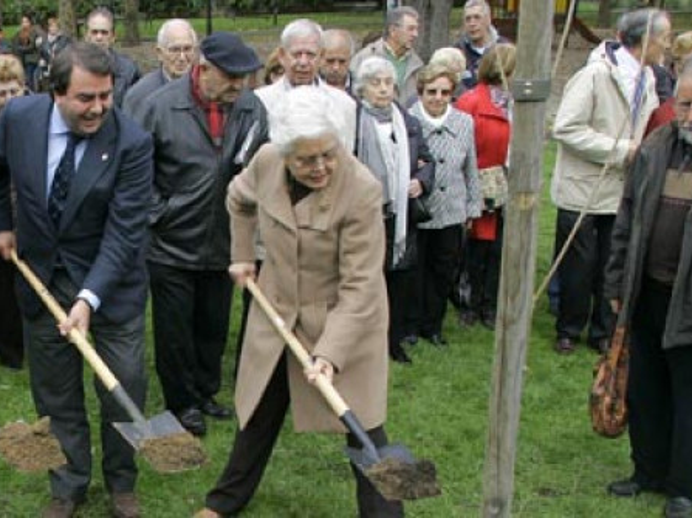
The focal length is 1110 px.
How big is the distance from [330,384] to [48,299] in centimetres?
118

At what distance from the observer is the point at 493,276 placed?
25.8 ft

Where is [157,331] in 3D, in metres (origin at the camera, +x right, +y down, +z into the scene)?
(-0.98, 0.38, 5.69)

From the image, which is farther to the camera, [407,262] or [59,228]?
[407,262]

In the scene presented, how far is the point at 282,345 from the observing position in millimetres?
4354

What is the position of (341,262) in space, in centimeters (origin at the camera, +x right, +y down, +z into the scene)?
(-2, 1, 423)

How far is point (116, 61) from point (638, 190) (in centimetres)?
400

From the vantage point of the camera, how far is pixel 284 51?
6.25 metres

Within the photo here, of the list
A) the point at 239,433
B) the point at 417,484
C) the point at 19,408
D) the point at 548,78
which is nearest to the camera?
the point at 548,78

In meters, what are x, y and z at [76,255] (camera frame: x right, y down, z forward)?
(-1.09, -0.01, 4.46)

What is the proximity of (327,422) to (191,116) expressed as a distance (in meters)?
1.86

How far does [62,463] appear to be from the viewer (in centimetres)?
399

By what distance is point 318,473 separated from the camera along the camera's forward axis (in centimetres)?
536

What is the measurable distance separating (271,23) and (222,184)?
1392 inches

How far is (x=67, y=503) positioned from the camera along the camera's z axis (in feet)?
15.3

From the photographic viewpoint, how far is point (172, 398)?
229 inches

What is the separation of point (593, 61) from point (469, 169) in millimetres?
991

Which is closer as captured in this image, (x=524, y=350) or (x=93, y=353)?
(x=524, y=350)

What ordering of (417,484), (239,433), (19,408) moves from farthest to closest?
(19,408), (239,433), (417,484)

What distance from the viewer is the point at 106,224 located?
4.45m

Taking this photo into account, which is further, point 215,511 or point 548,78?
point 215,511

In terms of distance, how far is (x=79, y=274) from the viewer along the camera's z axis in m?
4.47

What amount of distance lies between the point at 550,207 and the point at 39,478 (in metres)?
7.59
